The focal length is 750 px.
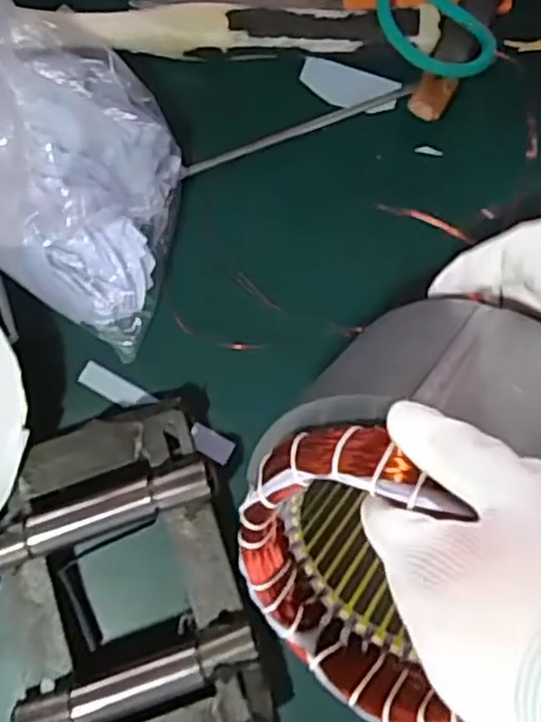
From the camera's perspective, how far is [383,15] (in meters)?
0.474

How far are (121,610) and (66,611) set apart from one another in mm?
37

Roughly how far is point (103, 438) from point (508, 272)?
253 millimetres

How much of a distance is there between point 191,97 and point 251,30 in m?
0.071

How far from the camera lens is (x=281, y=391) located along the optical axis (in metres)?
0.485

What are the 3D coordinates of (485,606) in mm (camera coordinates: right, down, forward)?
(68, 77, 244)

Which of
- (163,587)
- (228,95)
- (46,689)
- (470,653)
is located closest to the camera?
(470,653)

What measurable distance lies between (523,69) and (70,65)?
1.015 ft

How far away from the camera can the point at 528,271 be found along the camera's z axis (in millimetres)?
359

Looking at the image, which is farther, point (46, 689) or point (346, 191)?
point (346, 191)

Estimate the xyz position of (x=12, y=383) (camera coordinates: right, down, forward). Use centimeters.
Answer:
(-15.3, 1.3, 44.5)

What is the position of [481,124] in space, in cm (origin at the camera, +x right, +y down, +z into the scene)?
(14.4, -16.2, 50.0)

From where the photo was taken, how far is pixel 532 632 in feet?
0.777

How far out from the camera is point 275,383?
48.7 cm

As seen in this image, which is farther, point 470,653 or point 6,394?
point 6,394

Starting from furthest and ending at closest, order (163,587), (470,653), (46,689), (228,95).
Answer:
(228,95)
(163,587)
(46,689)
(470,653)

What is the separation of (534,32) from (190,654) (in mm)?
460

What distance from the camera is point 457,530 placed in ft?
0.846

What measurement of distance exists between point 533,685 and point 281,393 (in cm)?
26.8

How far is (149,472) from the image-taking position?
44.7 centimetres

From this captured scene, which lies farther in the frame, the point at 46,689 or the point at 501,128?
the point at 501,128

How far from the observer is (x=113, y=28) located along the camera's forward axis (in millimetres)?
494

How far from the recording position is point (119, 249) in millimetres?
462
